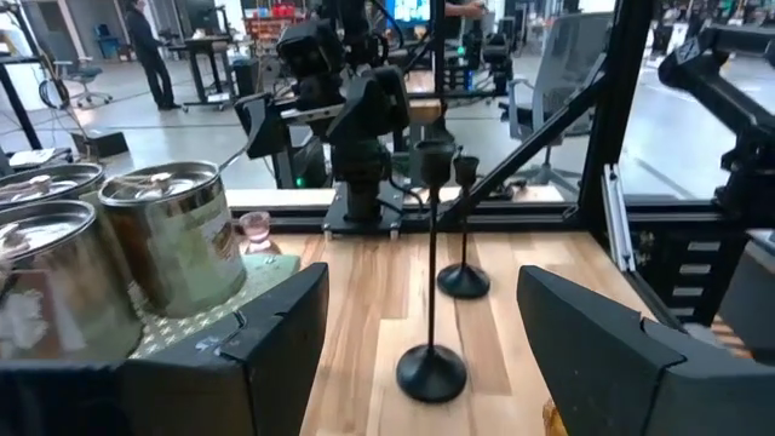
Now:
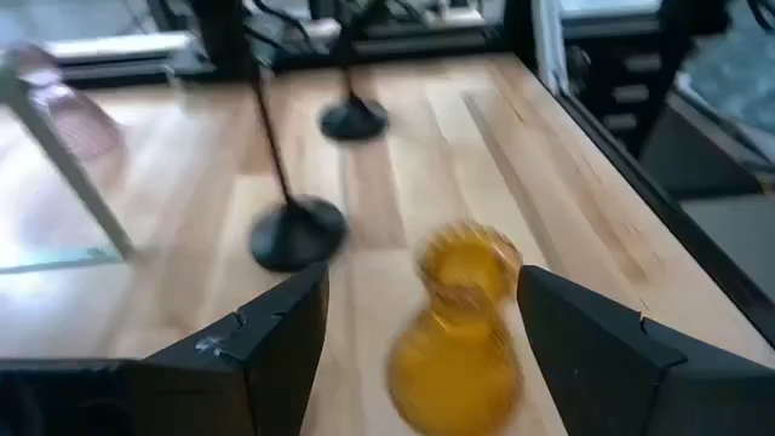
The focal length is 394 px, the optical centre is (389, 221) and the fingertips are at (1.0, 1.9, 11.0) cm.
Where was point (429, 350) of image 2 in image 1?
out of view
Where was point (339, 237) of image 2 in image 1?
[463, 382]
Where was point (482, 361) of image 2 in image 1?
out of view
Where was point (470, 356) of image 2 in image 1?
out of view
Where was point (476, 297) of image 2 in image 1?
out of view
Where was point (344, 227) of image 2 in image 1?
[465, 372]
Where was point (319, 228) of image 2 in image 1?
[446, 371]
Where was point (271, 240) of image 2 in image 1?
[412, 373]
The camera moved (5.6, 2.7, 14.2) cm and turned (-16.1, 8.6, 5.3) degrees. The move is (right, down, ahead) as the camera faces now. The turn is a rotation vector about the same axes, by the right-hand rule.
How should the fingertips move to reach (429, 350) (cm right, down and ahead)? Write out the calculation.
In image 1: out of view, so can't triangulate
Depth ≈ 18.1 cm
Right of the camera = (x - centre x) · depth / focal length = (429 - 389) · 18.1 / 394 = 1.8 cm
Down from the camera = (y - centre y) · depth / focal length = (350 - 221) · 18.1 / 394 = 5.9 cm
Offset = (right, down, depth) - fingertips = (1.8, 5.9, 18.1) - (1.0, 1.9, 11.0) = (0.8, 4.0, 7.1) cm
Is that point where the fingertips would close? no
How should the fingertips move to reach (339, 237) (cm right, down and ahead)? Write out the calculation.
In image 1: (463, 382)
Lens distortion: small
Corrected for the turn = (463, 382) rotated by (16.1, -8.6, -5.3) degrees = (408, 257)
Parallax in x = 408 - 339 = 69 px
Pixels from centre = 408 - 389 = 19 px
Depth = (focal length · move right - pixels from centre · move ahead) / parallax = (394 · 5.6 - 19 · 14.2) / 69 = (2206.4 - 269.8) / 69 = 1936.6 / 69 = 28.1 cm
Right of the camera = (x - centre x) · depth / focal length = (339 - 389) · 28.1 / 394 = -3.6 cm
Down from the camera = (y - centre y) · depth / focal length = (237 - 221) · 28.1 / 394 = 1.1 cm
Offset = (right, down, depth) - fingertips = (-3.6, 1.1, 28.1) - (1.0, 1.9, 11.0) = (-4.6, -0.8, 17.1) cm
Is that point where the fingertips would close? no
